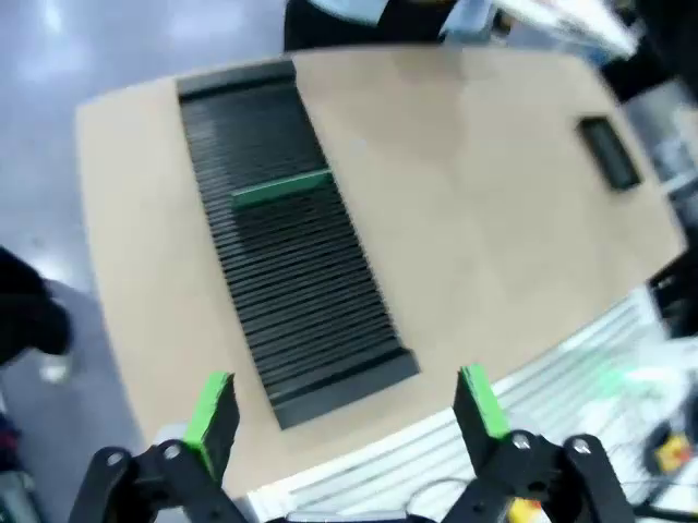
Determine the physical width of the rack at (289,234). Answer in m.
around 0.171 meters

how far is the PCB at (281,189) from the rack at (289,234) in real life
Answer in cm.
around 5.6 centimeters

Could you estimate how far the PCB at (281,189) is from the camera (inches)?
around 18.4 inches

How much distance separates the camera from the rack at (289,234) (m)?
around 0.474 meters

